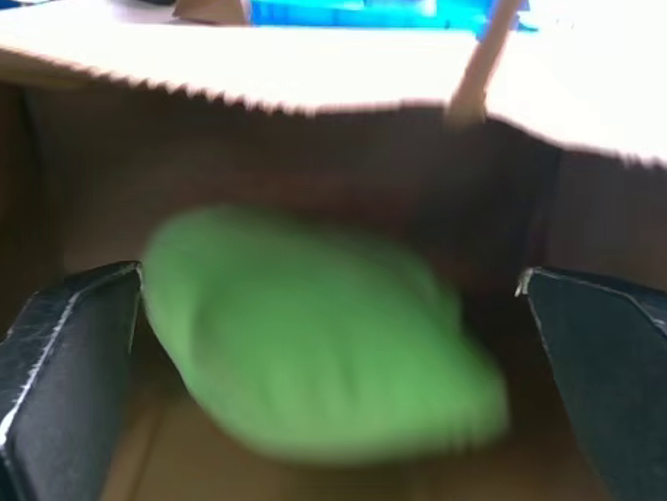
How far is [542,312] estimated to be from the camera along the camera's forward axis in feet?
0.347

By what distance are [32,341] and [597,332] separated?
0.078 metres

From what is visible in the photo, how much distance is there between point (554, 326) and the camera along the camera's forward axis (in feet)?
0.335

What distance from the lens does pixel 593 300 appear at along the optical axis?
0.090 meters

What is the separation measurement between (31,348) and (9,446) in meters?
0.013

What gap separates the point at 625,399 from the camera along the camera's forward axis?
0.082 metres

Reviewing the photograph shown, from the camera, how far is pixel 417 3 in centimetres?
51.9

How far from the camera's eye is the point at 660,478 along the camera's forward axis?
3.01 inches

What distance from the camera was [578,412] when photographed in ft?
0.311

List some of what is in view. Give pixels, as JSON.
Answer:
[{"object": "light-green plush toy", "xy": [312, 334]}]

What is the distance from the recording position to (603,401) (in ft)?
0.287

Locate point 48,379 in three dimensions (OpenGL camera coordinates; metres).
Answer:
(-0.033, -0.015, -0.065)

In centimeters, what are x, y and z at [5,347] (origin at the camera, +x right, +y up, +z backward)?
(-4.0, -1.2, -6.7)
